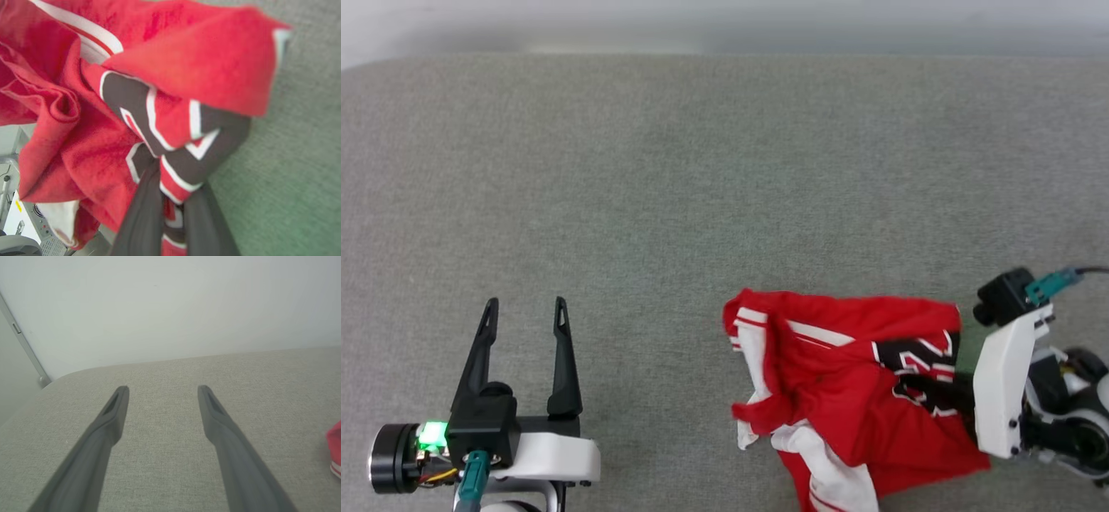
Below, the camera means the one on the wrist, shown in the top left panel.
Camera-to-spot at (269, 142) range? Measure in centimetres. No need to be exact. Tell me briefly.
9 centimeters.
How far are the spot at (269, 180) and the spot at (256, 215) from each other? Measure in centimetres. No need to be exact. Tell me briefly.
Around 2 centimeters, point to point.
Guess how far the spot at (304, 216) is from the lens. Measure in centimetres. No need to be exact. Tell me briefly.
It's about 8 centimeters away.
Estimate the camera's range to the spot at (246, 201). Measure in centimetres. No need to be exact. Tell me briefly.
About 9 centimeters from the camera.
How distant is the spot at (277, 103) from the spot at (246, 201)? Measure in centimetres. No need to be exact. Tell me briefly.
5 centimeters
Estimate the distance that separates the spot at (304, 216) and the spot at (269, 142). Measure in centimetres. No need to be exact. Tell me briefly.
About 4 centimeters apart.
